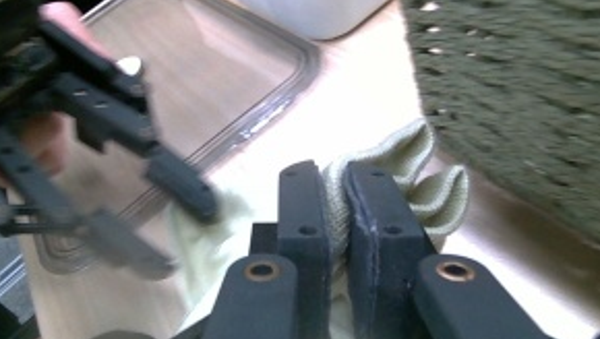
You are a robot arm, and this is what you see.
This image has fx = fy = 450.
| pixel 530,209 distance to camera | 17.2 centimeters |
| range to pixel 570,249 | 15.8 centimeters |
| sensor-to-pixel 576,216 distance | 15.5 centimeters |
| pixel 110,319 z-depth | 21.1 centimeters |
